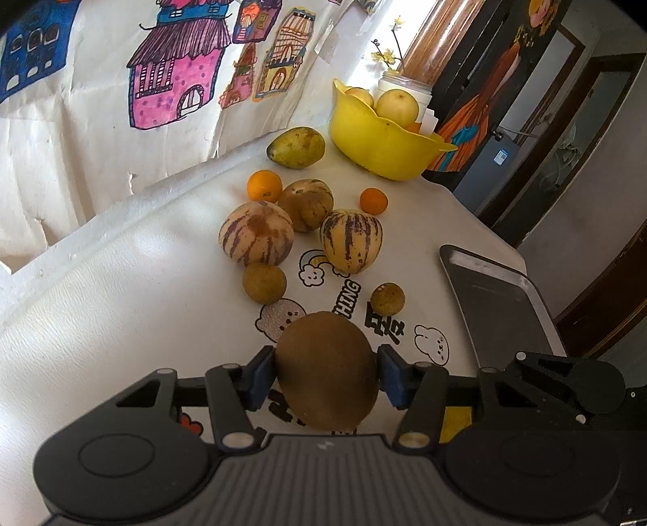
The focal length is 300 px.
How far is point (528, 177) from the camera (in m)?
1.86
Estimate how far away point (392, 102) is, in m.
0.32
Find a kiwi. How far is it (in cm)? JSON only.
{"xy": [328, 372], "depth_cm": 12.4}
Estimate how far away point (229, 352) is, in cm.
16.3
